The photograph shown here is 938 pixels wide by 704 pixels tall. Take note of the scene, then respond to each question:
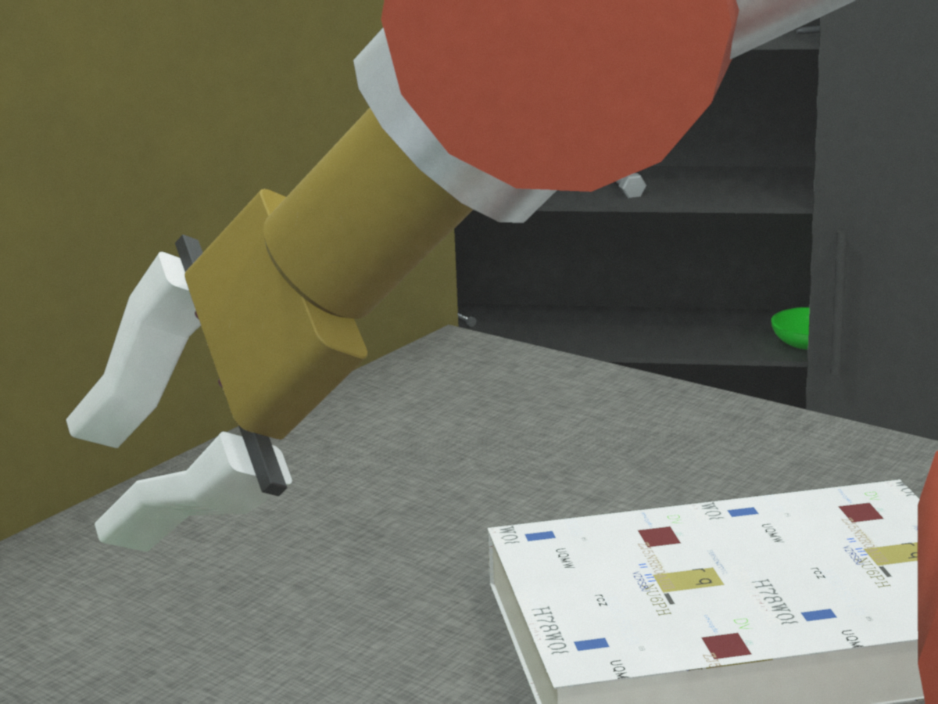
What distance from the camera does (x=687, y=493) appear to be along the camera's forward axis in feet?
3.360

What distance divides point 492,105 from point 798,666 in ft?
1.256

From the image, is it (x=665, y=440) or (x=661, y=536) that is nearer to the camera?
(x=661, y=536)

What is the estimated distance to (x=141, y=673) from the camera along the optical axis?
858 millimetres

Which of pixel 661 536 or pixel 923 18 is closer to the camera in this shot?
pixel 661 536

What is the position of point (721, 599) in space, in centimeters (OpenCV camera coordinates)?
(12.5, 12.2, 83.7)

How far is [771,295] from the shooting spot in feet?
6.722

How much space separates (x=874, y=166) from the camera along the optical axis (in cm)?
178.7

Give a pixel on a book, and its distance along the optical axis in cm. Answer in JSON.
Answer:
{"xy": [719, 601], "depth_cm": 83.6}

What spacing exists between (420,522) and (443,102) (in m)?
0.514

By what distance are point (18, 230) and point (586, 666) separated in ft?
1.377

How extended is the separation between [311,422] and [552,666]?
15.76 inches

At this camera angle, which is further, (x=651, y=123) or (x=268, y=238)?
(x=268, y=238)

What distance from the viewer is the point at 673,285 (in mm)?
2064

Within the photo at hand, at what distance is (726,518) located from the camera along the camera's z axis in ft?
3.012

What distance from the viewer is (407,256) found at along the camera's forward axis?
1.920ft

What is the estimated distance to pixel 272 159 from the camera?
3.675 ft

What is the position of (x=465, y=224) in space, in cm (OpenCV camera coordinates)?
(-0.4, -15.7, 207.8)
